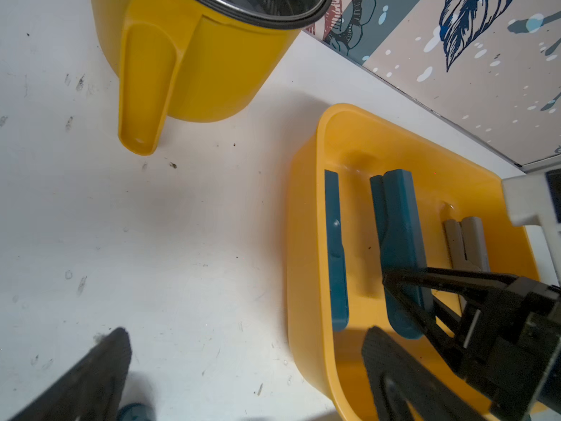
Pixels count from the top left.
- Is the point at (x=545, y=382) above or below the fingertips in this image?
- below
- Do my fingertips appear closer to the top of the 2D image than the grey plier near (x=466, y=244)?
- no
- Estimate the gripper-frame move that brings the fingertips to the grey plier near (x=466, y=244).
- right by 31.1 centimeters, then down by 11.5 centimeters, then forward by 21.4 centimeters
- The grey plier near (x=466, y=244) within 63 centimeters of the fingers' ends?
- yes
